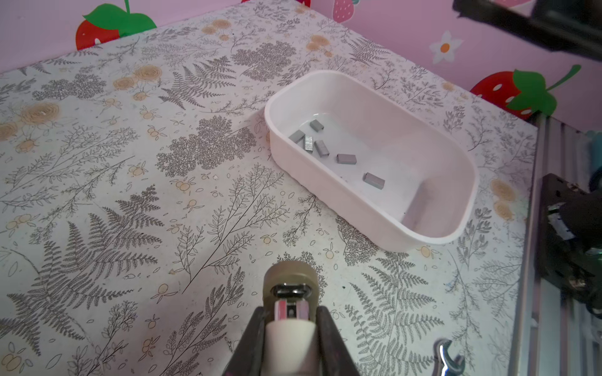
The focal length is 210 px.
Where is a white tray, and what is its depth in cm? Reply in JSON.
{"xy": [410, 214], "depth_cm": 28.0}
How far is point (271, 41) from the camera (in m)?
0.457
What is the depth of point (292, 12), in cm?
54.6
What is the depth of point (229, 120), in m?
0.321
